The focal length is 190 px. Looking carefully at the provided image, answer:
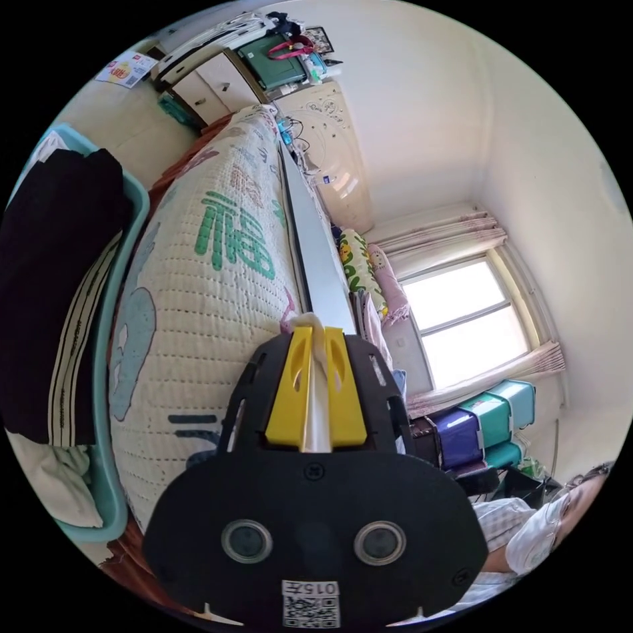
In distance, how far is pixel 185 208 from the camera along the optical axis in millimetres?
148

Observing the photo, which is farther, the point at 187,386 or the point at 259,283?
the point at 259,283

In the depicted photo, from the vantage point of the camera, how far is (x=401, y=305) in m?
1.793

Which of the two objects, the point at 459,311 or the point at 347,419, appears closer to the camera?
the point at 347,419

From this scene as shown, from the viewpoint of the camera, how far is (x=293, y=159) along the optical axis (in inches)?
43.24

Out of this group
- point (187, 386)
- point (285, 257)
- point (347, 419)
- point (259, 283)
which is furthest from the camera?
point (285, 257)

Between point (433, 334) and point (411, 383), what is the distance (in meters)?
0.764

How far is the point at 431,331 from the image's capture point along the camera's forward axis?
7.361 feet

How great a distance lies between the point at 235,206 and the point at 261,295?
0.125 meters

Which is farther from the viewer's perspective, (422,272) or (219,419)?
(422,272)

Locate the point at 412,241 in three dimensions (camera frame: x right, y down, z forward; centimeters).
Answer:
(138.0, -110.2, 238.2)

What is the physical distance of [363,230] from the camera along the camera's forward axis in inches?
110.40

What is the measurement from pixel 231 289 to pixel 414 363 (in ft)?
7.719

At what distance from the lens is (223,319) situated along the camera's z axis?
0.419ft

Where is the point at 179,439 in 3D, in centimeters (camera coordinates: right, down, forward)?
(-7.6, 6.6, 7.2)

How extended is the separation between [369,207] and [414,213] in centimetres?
82.5

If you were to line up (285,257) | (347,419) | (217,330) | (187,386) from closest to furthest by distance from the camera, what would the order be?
(347,419)
(187,386)
(217,330)
(285,257)

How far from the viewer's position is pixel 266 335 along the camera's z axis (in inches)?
6.36

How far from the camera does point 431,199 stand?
7.580ft

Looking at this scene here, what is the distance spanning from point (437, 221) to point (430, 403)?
101.04 inches

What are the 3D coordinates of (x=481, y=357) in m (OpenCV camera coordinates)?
(2.172, 0.508, 1.835)

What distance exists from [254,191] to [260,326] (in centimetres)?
25.1

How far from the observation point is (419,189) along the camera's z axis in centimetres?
216.4
